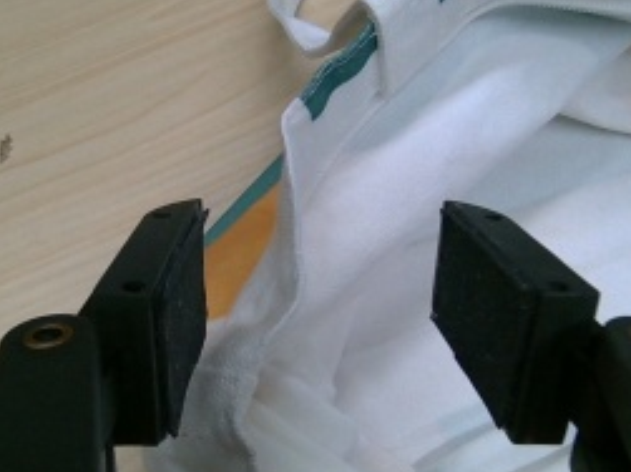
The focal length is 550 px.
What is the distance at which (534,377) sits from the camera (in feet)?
0.270

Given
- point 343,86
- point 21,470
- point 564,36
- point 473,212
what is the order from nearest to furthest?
point 21,470 < point 473,212 < point 343,86 < point 564,36

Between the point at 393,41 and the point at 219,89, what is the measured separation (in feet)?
0.419

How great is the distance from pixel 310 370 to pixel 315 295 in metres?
0.043

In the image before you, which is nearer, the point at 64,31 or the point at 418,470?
the point at 418,470

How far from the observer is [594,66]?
0.211 meters

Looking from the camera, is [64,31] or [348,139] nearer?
[348,139]

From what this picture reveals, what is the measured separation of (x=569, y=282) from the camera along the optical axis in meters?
0.081

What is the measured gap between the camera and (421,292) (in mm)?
220

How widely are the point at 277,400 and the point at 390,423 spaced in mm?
54

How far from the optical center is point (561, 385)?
0.083 m

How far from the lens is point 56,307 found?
0.211 metres

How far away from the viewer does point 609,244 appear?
0.231 m

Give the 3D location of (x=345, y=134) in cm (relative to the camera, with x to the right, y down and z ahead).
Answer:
(0.9, -3.0, 16.2)

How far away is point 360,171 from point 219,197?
8.7cm

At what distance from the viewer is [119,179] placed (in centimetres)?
23.8

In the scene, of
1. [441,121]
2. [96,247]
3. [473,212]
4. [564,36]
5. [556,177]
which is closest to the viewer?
[473,212]

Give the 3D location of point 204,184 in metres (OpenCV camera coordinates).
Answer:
(-0.049, -0.023, 0.239)

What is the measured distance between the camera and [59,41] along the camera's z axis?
10.72 inches

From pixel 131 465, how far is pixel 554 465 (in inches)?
5.58

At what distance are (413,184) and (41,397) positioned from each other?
13.2 cm

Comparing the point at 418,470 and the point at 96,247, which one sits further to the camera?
the point at 96,247

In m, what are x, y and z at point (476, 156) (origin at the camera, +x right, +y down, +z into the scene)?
(0.053, -0.026, 0.184)
